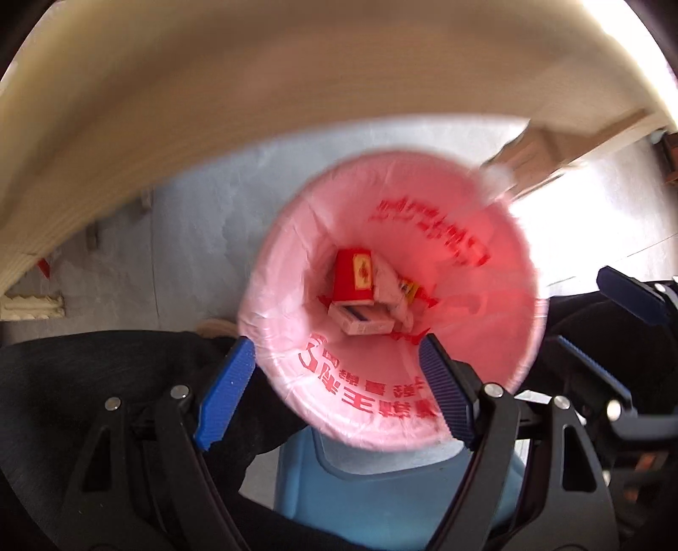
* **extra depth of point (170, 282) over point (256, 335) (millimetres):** 282
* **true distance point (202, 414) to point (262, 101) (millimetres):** 115
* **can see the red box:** 1
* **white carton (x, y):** (360, 321)
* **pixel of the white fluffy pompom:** not found
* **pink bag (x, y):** (500, 271)
